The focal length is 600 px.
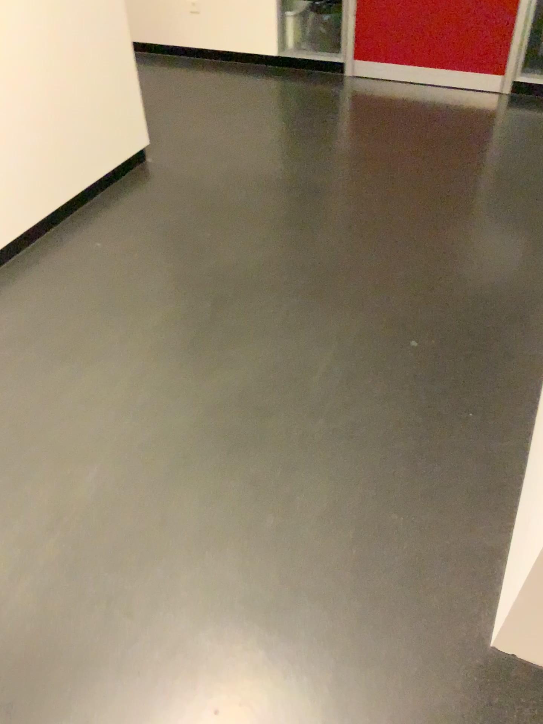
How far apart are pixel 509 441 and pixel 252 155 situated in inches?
82.4

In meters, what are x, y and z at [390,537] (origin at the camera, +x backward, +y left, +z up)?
(-1.50, -0.30, -0.45)

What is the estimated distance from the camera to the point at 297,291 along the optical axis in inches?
89.5

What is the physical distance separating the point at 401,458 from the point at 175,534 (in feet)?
2.12

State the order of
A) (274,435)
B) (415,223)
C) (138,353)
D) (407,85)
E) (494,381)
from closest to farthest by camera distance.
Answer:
(274,435)
(494,381)
(138,353)
(415,223)
(407,85)

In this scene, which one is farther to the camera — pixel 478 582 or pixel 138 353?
pixel 138 353

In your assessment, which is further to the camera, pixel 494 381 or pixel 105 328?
pixel 105 328

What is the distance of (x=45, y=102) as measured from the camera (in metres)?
2.40

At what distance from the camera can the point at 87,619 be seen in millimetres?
1373

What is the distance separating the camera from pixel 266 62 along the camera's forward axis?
13.8ft

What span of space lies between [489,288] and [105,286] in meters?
1.46

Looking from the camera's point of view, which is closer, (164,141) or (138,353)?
(138,353)

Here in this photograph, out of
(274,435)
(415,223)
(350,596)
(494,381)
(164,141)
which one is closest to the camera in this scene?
(350,596)

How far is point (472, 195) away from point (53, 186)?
6.10 ft

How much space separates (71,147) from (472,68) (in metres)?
2.45

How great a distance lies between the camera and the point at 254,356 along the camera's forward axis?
6.61ft

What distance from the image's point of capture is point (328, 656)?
129 centimetres

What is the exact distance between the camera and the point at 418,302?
2.19m

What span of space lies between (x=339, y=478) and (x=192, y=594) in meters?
0.49

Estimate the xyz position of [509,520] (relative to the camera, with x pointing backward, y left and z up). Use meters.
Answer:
(-1.52, -0.60, -0.42)

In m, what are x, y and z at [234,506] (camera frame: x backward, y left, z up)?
(-1.59, 0.09, -0.40)

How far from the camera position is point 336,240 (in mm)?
2527

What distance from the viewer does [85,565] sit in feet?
4.83
